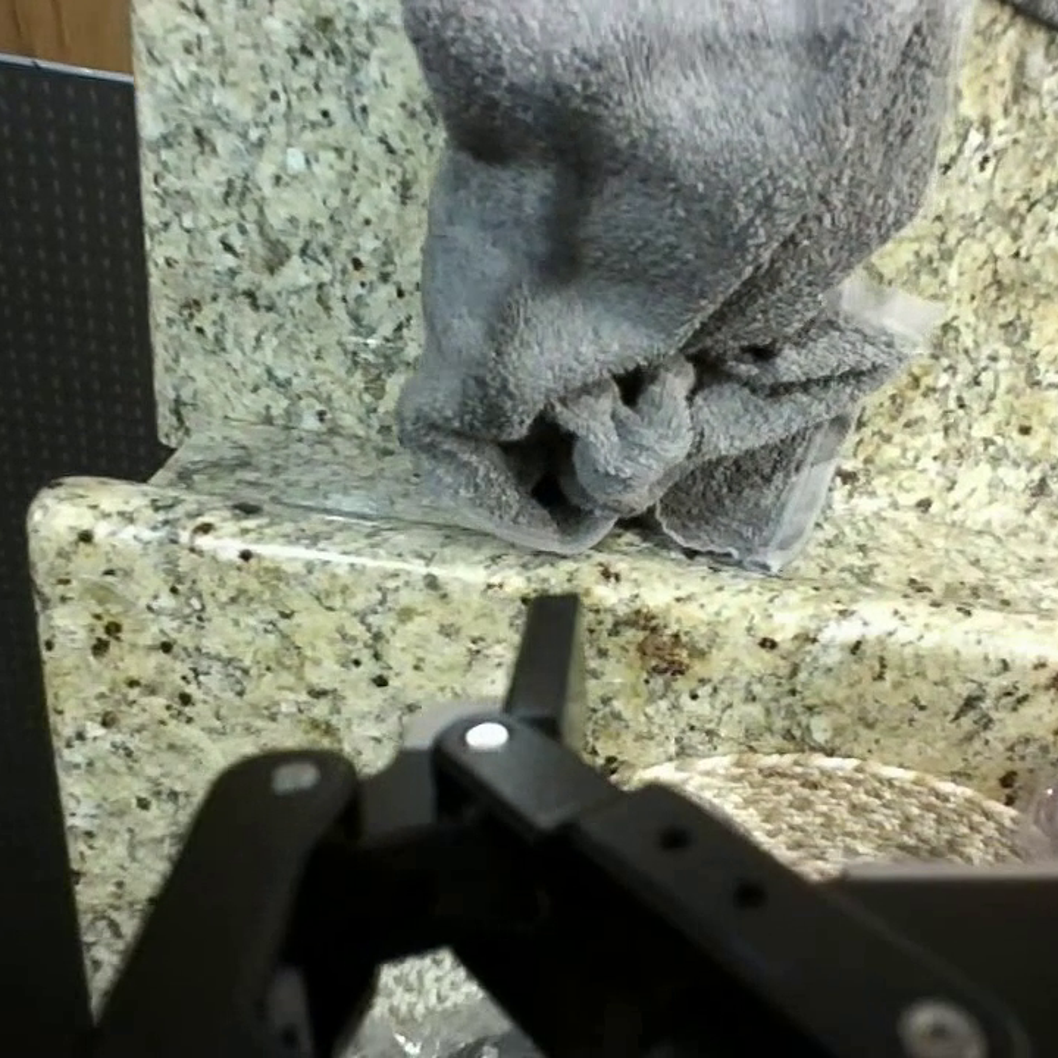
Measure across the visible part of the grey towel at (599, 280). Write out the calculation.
Real size ~ 16.4 cm
Opposite edges: (421, 277), (884, 286)
Size in pixels = sqrt((884 - 421)**2 + (286 - 277)**2) = 463 px
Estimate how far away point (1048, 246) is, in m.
0.464
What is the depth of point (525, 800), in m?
0.105
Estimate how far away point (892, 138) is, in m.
0.313
